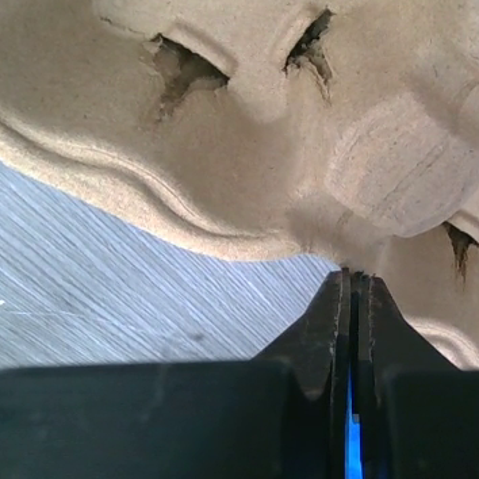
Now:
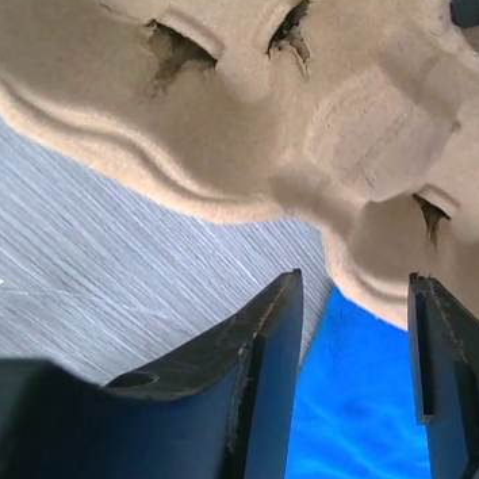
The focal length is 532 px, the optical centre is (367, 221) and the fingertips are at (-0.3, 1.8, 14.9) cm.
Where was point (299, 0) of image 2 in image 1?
[320, 13]
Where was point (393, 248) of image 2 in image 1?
[419, 280]
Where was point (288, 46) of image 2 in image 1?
[308, 63]
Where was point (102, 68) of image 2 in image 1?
[101, 91]
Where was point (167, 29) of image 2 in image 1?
[174, 44]
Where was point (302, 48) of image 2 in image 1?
[323, 66]
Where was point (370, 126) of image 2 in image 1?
[400, 159]
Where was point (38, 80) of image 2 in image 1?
[30, 107]
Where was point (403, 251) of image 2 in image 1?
[430, 283]
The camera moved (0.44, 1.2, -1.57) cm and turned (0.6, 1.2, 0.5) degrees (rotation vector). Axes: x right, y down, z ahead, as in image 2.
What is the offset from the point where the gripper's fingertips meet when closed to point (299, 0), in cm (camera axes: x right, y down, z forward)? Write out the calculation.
In image 1: (320, 13)
Lens distortion: small
Corrected for the turn = (320, 13) rotated by (-0.6, -1.2, -0.5) degrees = (307, 19)
Parallax in y = 19 - 0 = 19 px
Pixels from centre = 19 - 221 = -202 px
Depth = (focal length * move down - pixels from centre * move ahead) / parallax = (532 * 1.2 - (-202) * (-1.57)) / 19 = (638.4 - 317.14) / 19 = 321.26 / 19 = 16.9 cm
Right of the camera = (x - centre x) * depth / focal length = (299 - 367) * 16.9 / 532 = -2.2 cm
Down from the camera = (y - centre y) * depth / focal length = (0 - 221) * 16.9 / 532 = -7.0 cm
Offset = (right, down, depth) - fingertips = (-2.2, -7.0, 16.9) - (-0.3, 1.8, 14.9) = (-1.9, -8.8, 2.0) cm
Would the fingertips close on that exact spot? no
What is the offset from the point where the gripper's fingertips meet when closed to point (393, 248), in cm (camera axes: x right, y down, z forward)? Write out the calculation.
In image 1: (419, 280)
Lens distortion: small
Corrected for the turn = (419, 280) rotated by (-0.6, -1.2, -0.5) degrees = (408, 285)
Parallax in y = 285 - 248 = 37 px
Pixels from centre = 285 - 221 = 64 px
Depth = (focal length * move down - pixels from centre * move ahead) / parallax = (532 * 1.2 - 64 * (-1.57)) / 37 = (638.4 - (-100.48)) / 37 = 738.88 / 37 = 20.0 cm
Right of the camera = (x - centre x) * depth / focal length = (393 - 367) * 20.0 / 532 = 1.0 cm
Down from the camera = (y - centre y) * depth / focal length = (248 - 221) * 20.0 / 532 = 1.0 cm
Offset = (right, down, depth) - fingertips = (1.0, 1.0, 20.0) - (-0.3, 1.8, 14.9) = (1.3, -0.8, 5.1) cm
Would the fingertips close on that exact spot? no
